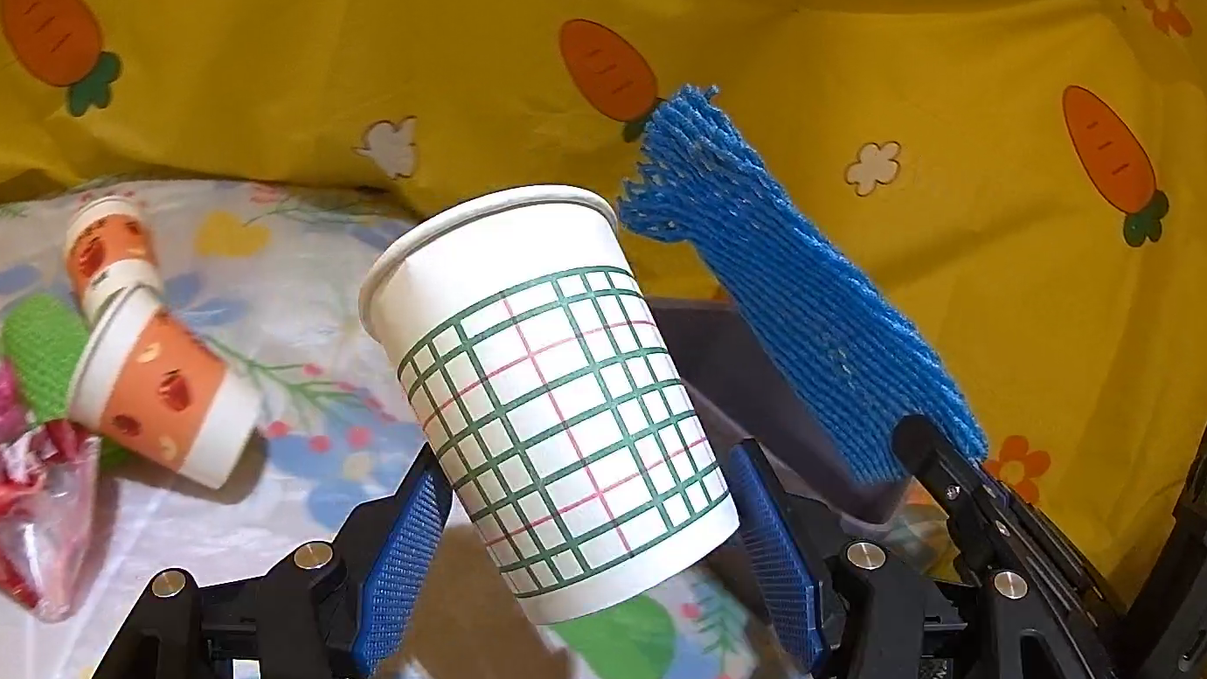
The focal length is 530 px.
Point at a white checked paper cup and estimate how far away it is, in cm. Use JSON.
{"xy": [516, 329], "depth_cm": 9.2}
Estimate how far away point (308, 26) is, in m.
0.294
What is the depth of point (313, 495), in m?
0.223
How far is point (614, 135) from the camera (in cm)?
57.0
